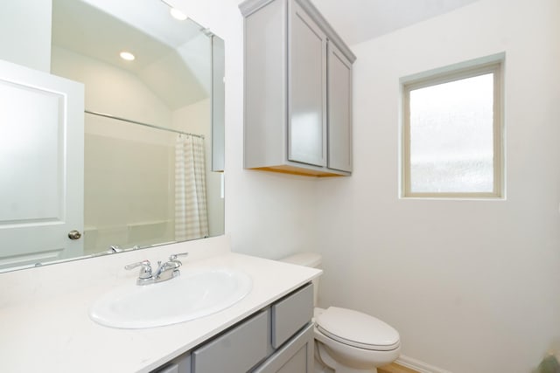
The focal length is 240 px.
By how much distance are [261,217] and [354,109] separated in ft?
3.61

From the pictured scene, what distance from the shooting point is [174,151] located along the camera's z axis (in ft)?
3.77

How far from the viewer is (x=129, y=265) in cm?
87

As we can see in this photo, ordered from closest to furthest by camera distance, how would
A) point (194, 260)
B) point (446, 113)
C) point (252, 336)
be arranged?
point (252, 336), point (194, 260), point (446, 113)

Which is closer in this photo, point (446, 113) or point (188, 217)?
point (188, 217)

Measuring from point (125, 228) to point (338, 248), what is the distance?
4.94ft

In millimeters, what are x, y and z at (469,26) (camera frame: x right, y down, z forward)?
(1164, -984, 1502)

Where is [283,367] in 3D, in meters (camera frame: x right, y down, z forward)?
(0.01, 0.63, 0.85)

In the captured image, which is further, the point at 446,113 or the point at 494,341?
the point at 446,113

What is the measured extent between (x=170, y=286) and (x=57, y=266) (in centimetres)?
35

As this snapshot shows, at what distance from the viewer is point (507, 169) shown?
4.54ft

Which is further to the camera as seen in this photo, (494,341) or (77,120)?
(494,341)

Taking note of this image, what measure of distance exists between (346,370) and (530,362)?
1.00 meters

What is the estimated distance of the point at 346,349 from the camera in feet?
4.00

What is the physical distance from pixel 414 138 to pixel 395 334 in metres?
1.29

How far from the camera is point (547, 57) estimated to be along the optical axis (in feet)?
4.27

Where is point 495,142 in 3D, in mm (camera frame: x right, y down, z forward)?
(1334, -271, 1513)

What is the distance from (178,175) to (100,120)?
14.4 inches

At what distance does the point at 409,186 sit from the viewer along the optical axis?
5.84 feet

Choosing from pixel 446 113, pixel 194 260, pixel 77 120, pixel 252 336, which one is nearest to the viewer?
pixel 252 336

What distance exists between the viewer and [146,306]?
835 millimetres

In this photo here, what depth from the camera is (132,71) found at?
101cm

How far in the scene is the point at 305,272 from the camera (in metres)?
1.01
